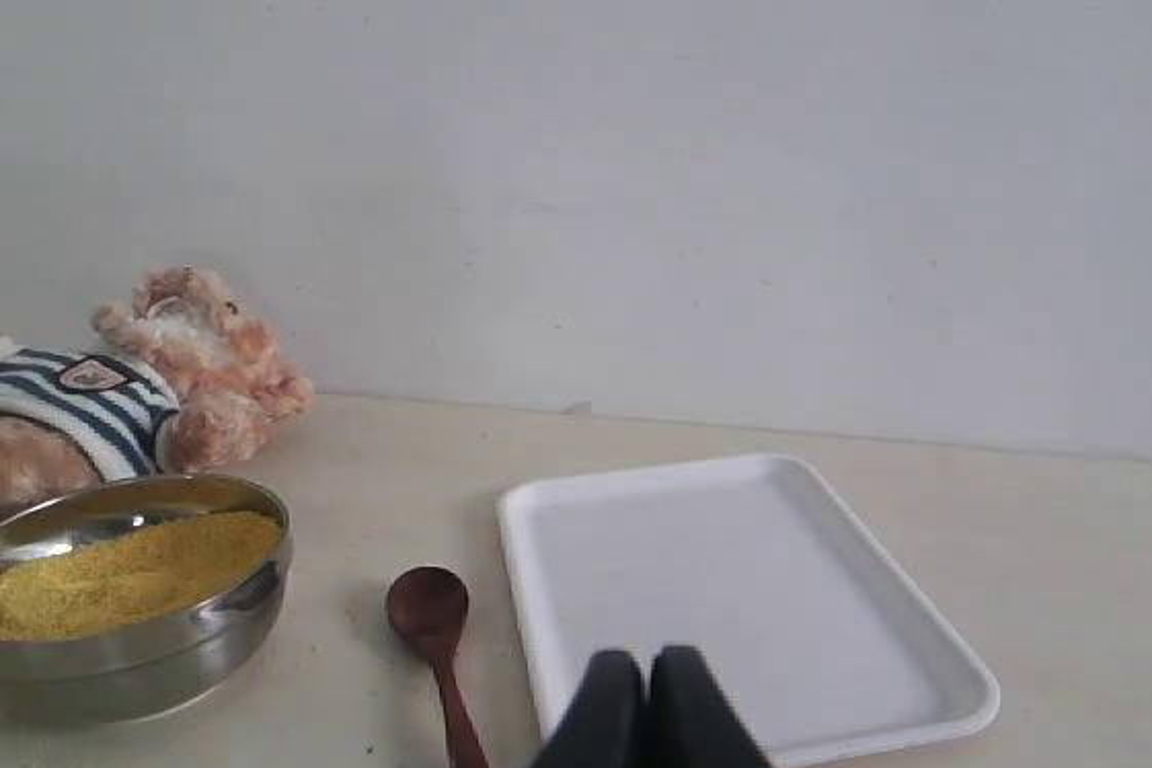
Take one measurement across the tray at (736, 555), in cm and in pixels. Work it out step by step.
True size ≈ 20.1 cm
Opposite edges: (524, 641), (922, 593)
Apparent size = √((922 − 524)² + (641 − 593)²) = 401 px
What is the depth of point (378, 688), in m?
0.462
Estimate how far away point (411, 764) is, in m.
0.419
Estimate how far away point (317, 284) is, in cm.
74.0
